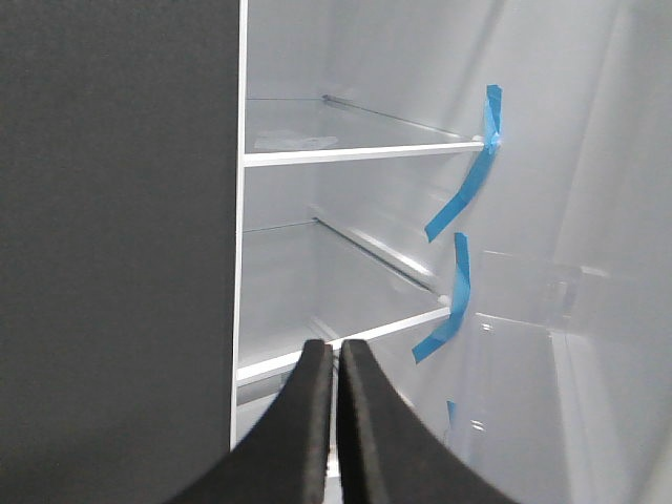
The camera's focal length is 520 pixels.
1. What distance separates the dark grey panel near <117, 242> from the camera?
34.2 cm
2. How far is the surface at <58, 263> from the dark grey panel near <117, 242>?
3.6 cm
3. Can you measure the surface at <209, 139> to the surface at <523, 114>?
38.1 cm
